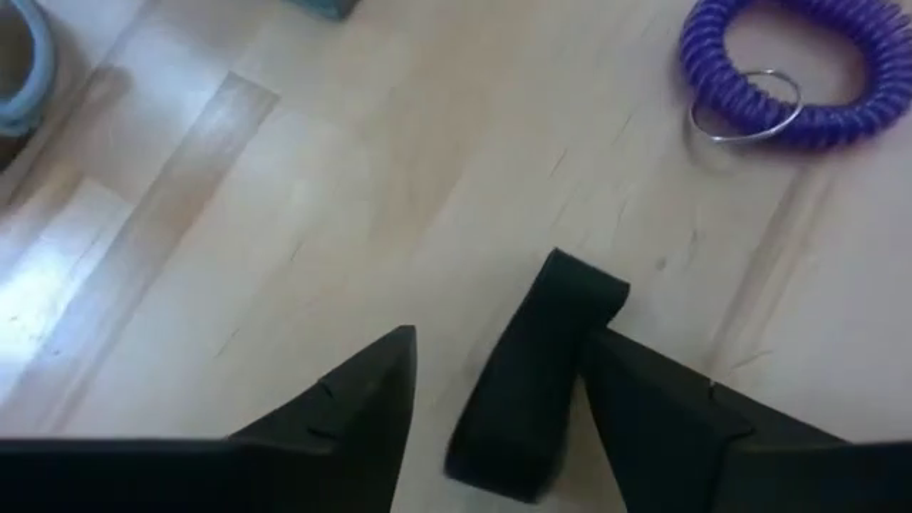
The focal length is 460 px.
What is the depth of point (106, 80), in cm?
15.5
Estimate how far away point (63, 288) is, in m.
0.140
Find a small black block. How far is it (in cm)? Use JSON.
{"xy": [505, 453], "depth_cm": 9.3}
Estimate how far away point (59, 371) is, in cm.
13.4
